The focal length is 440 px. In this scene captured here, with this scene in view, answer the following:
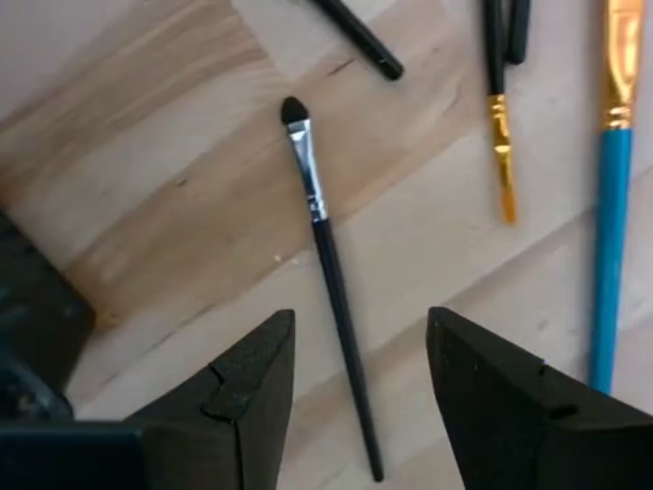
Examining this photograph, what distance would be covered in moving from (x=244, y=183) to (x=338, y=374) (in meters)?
0.075

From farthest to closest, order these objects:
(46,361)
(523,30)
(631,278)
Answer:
(631,278) > (523,30) > (46,361)

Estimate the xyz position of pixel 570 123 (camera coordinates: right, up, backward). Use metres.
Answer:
(0.074, 0.037, -0.135)

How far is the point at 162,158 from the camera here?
0.443ft

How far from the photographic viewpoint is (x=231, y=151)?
13.5 centimetres

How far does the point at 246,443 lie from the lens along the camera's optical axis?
6.2cm

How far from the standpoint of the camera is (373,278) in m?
0.147

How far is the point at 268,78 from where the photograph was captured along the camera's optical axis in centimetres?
13.0

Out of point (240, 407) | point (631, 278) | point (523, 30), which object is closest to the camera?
point (240, 407)

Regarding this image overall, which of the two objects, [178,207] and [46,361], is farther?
[178,207]

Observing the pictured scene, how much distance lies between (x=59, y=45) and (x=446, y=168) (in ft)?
0.394

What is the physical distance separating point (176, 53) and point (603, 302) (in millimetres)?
156

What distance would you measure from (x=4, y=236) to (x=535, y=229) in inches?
6.45

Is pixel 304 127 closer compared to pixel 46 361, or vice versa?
pixel 46 361

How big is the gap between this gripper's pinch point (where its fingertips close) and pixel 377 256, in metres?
0.040

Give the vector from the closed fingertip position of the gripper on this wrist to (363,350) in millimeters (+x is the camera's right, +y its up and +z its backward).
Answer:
(4, -17, -46)

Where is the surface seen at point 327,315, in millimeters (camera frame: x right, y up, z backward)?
(0, -24, -151)

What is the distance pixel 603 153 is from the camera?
0.443 ft

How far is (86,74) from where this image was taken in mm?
128

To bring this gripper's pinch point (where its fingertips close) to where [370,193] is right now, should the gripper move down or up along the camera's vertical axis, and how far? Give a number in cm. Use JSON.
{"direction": "up", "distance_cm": 3.6}

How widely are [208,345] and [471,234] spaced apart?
0.317ft

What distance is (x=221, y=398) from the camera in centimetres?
6.3

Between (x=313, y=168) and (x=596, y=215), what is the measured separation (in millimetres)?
93

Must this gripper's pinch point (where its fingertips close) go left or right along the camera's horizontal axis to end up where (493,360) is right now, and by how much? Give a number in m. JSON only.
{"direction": "right", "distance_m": 0.020}

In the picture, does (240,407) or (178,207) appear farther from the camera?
(178,207)

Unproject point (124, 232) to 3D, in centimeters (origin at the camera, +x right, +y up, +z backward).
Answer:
(-6.5, 0.4, -14.1)

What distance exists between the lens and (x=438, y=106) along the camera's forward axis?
0.133m
